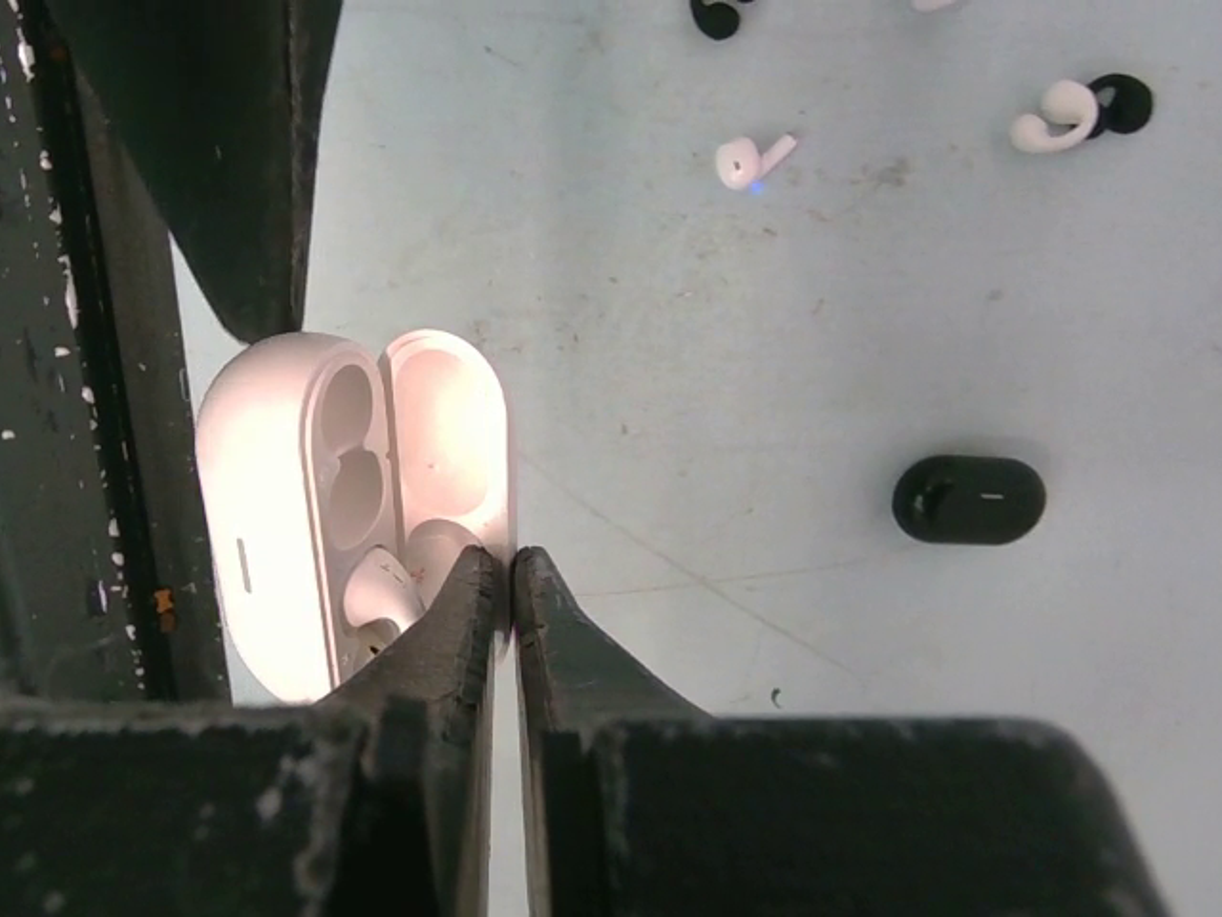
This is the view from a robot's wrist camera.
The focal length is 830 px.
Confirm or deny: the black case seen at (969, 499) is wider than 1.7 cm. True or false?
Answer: True.
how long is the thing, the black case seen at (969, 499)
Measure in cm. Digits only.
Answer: 6.4
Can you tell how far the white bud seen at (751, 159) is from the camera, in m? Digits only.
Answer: 0.291
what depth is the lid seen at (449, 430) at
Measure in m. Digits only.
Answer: 0.132
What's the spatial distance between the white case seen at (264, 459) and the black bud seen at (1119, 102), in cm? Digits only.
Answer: 35.2
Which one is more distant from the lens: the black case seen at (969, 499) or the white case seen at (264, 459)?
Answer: black case
